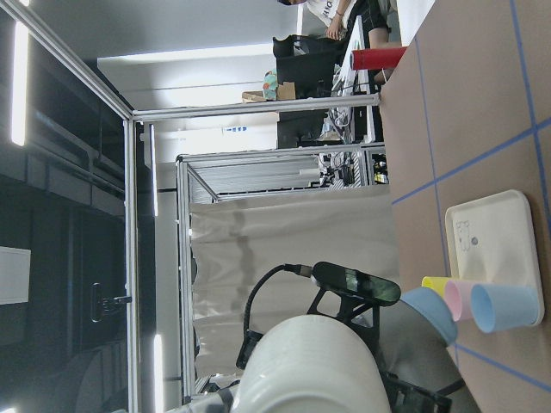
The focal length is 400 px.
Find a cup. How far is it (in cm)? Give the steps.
Position in the image: (500, 307)
Edges: (504, 285), (504, 329)
Span in the image = 329 - 285 = 44 px
Actual span ≈ 6.8 cm
Depth = focal length * actual span / span in the image = 400 * 6.8 / 44 = 61.8 cm
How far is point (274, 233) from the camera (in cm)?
199.5
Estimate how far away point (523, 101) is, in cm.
63.4
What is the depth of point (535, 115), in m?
0.606
